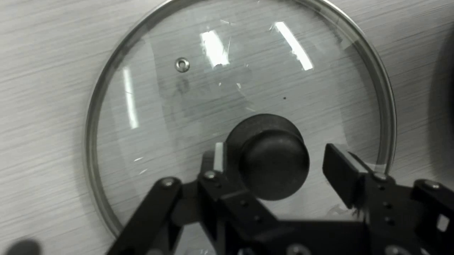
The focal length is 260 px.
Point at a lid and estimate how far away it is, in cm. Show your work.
Location: (220, 61)
Edges: (86, 122), (392, 96)
Apparent size = √((392 - 86)² + (122 - 96)²) = 307 px
Actual size ≈ 24.9 cm
Distance = focal length · actual size / apparent size = 260 · 24.9 / 307 = 21.1 cm
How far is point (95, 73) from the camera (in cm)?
19.0
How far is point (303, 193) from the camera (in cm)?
23.5
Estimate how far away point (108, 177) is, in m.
0.204
